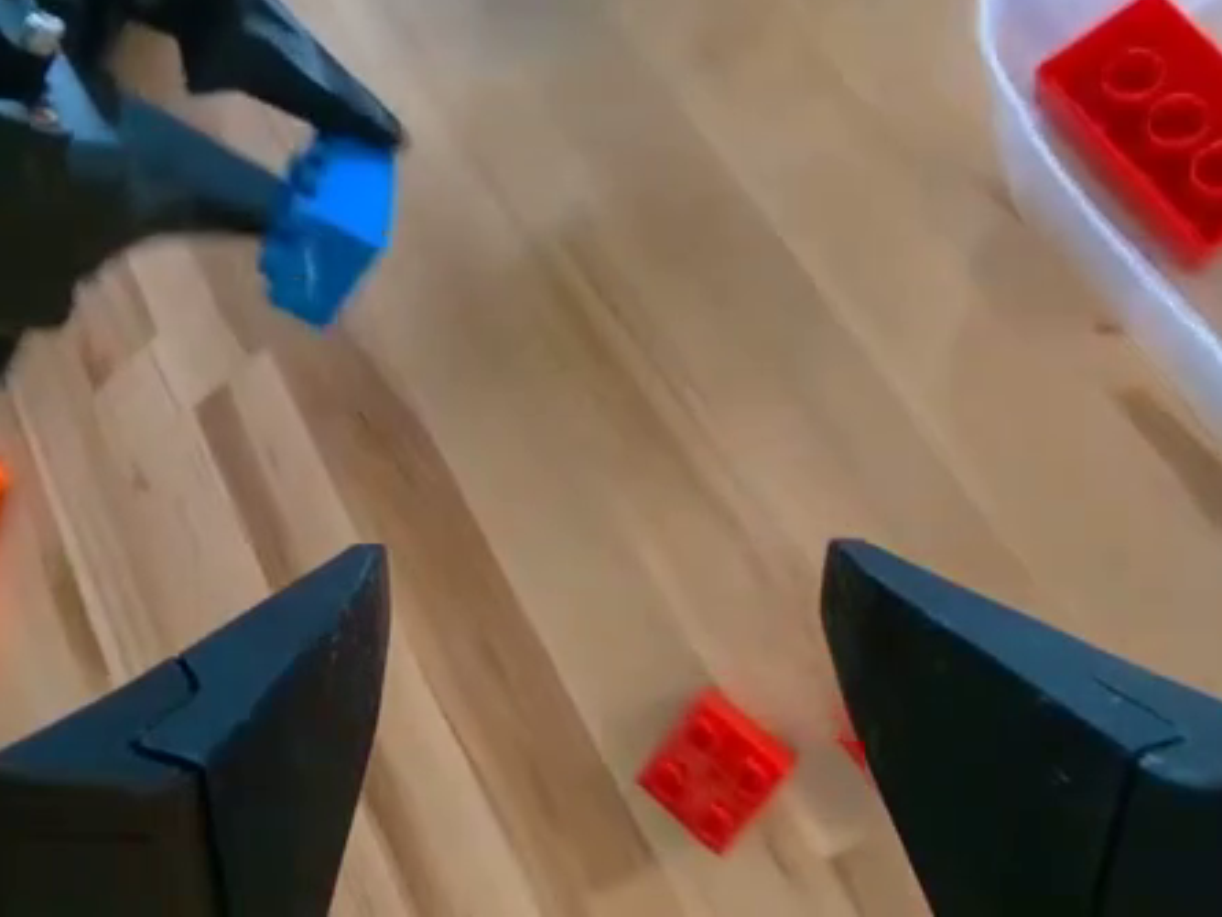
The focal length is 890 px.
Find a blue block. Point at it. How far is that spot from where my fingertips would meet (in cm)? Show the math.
Where the fingertips would meet: at (617, 579), depth ≈ 10.9 cm
Blue block: at (328, 234), depth ≈ 23.1 cm
Ahead = object depth - fingertip depth = 23.1 - 10.9 = 12.2 cm
Right of the fingertips ≈ -6.3 cm
Down from the fingertips ≈ -6.8 cm
Straight-line distance = √(ahead² + right² + down²) = √(12.2² + (-6.3)² + (-6.8)²) = 15.3 cm
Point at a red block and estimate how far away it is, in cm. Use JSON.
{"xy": [1206, 157], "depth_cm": 21.1}
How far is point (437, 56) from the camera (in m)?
0.332
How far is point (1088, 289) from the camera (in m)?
0.239
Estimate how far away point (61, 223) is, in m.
0.187
